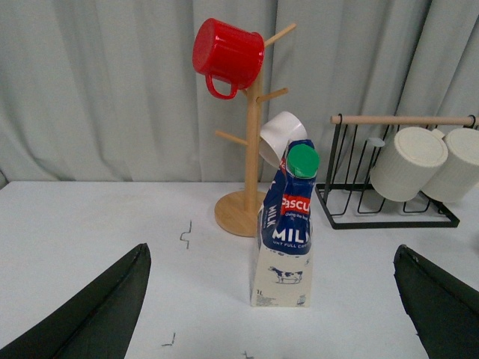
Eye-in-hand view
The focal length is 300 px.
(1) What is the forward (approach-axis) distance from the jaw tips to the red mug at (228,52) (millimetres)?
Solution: Roughly 310 mm ahead of the tips.
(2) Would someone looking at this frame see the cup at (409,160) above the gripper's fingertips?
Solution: Yes.
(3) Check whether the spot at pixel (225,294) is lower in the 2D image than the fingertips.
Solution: Yes.
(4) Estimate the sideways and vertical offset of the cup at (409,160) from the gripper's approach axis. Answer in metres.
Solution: In the end effector's frame, pointing the fingers straight at the cup at (409,160) calls for a shift of 0.231 m right and 0.110 m down.
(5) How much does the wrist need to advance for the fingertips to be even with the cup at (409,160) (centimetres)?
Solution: It's 29.9 cm.
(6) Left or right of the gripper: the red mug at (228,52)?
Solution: From what I can see, left.
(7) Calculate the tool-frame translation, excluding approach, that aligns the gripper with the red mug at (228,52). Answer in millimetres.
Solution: Move the gripper 21 mm left and 27 mm up.
